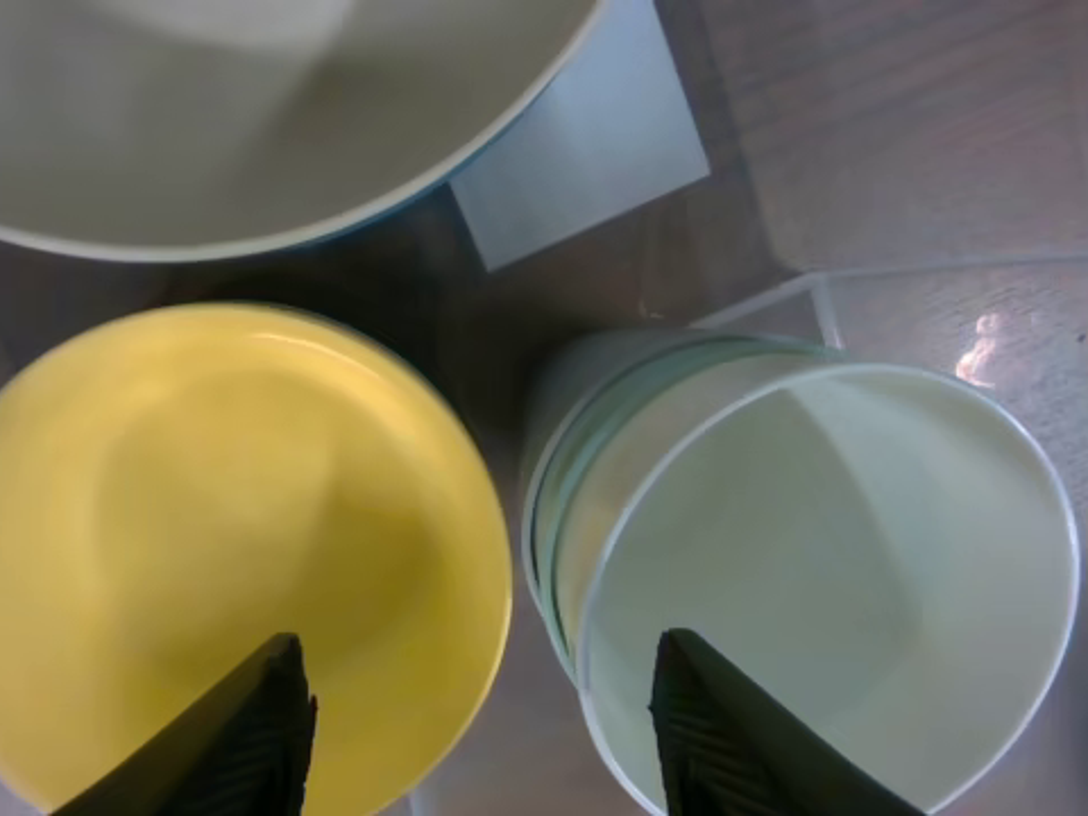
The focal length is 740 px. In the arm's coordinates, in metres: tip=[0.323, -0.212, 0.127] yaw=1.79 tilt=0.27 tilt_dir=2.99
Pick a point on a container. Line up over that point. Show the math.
Container: at (817, 542)
Spot straight below the gripper: (454, 499)
Offset right in the picture ~ 0.072 m
Offset up in the picture ~ -0.003 m
Picture right, in the arm's axes = (cos(yaw), sin(yaw)) = (cos(1.79), sin(1.79)) = (-0.217, 0.976)
Picture up, in the arm's axes = (-sin(yaw), cos(yaw)) = (-0.976, -0.217)
Move = offset right * picture right + offset up * picture up = 0.072 * (-0.217, 0.976) + (-0.003) * (-0.976, -0.217) = (-0.013, 0.071) m
Goal = tip + move = (0.323, -0.212) + (-0.013, 0.071) = (0.310, -0.141) m
Length of the move = sqrt((-0.013)**2 + 0.071**2) = 0.072 m
Lined up to begin with (within 0.02 m)? 0.072 >= 0.02, so no
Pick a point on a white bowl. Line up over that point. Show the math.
White bowl: at (107, 128)
Spot straight below the gripper: (454, 499)
Offset right in the picture ~ -0.079 m
Offset up in the picture ~ 0.082 m
Picture right, in the arm's axes = (cos(yaw), sin(yaw)) = (cos(1.79), sin(1.79)) = (-0.217, 0.976)
Picture up, in the arm's axes = (-sin(yaw), cos(yaw)) = (-0.976, -0.217)
Move = offset right * picture right + offset up * picture up = -0.079 * (-0.217, 0.976) + 0.082 * (-0.976, -0.217) = (-0.063, -0.095) m
Goal = tip + move = (0.323, -0.212) + (-0.063, -0.095) = (0.260, -0.307) m
Length of the move = sqrt((-0.063)**2 + (-0.095)**2) = 0.114 m
Lined up to begin with (within 0.02 m)? 0.114 >= 0.02, so no
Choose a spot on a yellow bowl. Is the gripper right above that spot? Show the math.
Yellow bowl: at (211, 488)
Spot straight below the gripper: (454, 499)
Offset right in the picture ~ -0.057 m
Offset up in the picture ~ -0.002 m
Picture right, in the arm's axes = (cos(yaw), sin(yaw)) = (cos(1.79), sin(1.79)) = (-0.217, 0.976)
Picture up, in the arm's axes = (-sin(yaw), cos(yaw)) = (-0.976, -0.217)
Move = offset right * picture right + offset up * picture up = -0.057 * (-0.217, 0.976) + (-0.002) * (-0.976, -0.217) = (0.014, -0.055) m
Goal = tip + move = (0.323, -0.212) + (0.014, -0.055) = (0.337, -0.267) m
Length of the move = sqrt(0.014**2 + (-0.055)**2) = 0.057 m
Lined up (within 0.02 m)? 0.057 >= 0.02, so no
